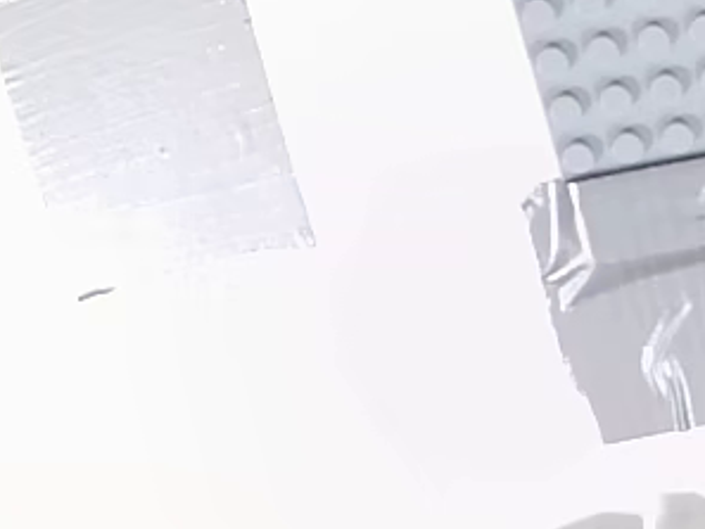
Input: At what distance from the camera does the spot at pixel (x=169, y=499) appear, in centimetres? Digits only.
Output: 26.9
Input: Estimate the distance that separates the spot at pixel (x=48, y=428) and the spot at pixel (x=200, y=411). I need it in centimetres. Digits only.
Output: 3.7
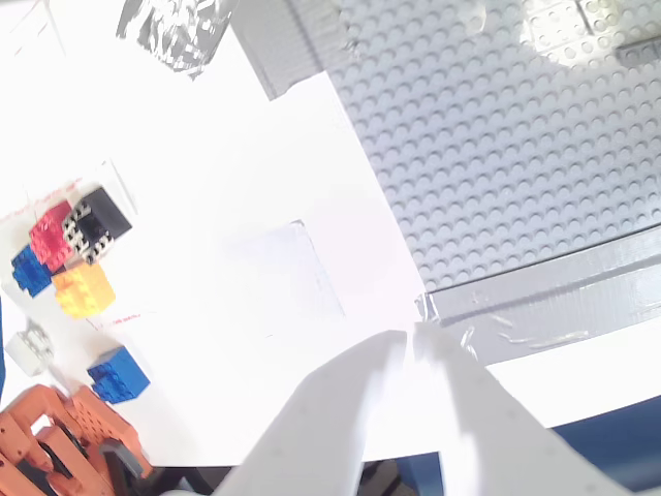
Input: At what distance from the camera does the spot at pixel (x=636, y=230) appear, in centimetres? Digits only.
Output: 24.2
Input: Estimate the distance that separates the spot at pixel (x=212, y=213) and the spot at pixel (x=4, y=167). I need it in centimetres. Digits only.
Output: 17.0
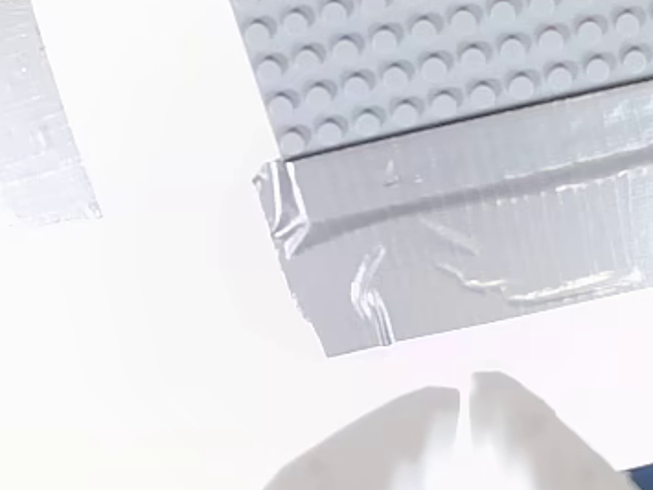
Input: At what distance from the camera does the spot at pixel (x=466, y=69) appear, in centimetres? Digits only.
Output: 21.9
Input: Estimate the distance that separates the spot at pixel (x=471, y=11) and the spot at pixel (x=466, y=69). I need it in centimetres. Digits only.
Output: 1.3
